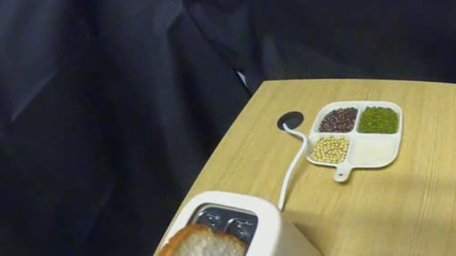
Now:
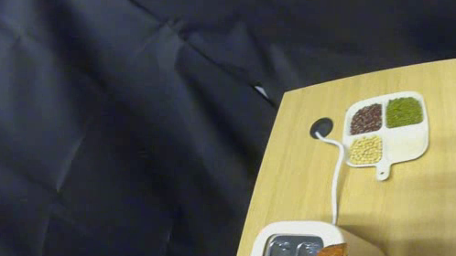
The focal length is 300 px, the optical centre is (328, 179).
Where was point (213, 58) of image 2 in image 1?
[208, 32]
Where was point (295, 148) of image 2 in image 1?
[257, 134]
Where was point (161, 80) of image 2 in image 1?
[150, 41]
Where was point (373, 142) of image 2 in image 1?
[339, 143]
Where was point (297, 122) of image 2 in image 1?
[267, 110]
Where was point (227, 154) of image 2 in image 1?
[187, 129]
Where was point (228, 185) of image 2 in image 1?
[179, 158]
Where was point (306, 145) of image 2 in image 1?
[269, 134]
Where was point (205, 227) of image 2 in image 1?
[143, 201]
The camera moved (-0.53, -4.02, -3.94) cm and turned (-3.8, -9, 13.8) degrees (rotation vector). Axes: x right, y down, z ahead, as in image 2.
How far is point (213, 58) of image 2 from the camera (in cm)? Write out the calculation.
In image 1: (208, 32)
Lens distortion: too large to triangulate
Depth by eye ~ 83.0 cm
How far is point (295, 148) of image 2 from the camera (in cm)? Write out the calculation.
In image 1: (257, 134)
Lens distortion: too large to triangulate
Depth by eye ~ 66.3 cm
